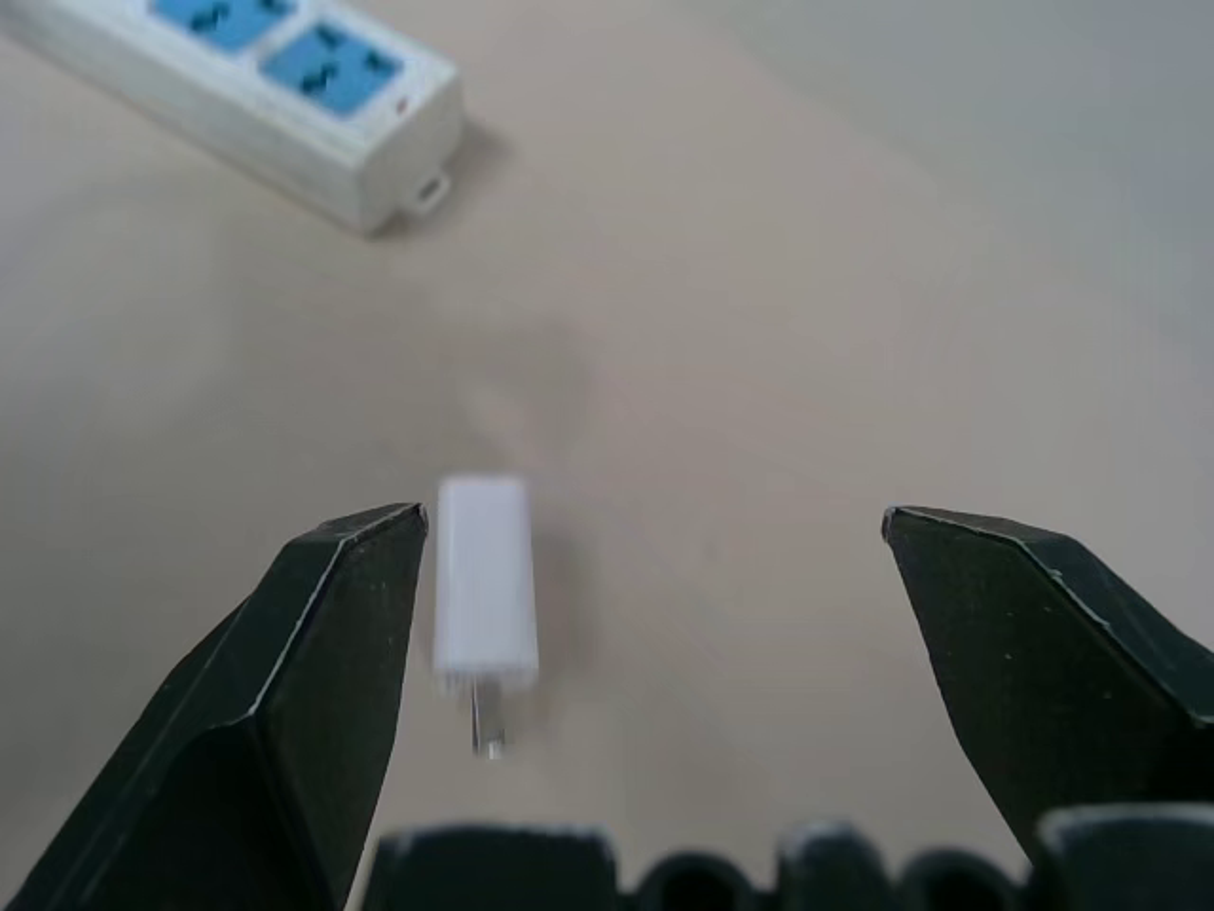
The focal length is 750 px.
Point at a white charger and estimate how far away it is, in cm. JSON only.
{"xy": [486, 650], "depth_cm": 16.0}
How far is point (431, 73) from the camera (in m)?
0.23
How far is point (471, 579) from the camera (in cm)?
16.7
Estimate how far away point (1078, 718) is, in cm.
6.6
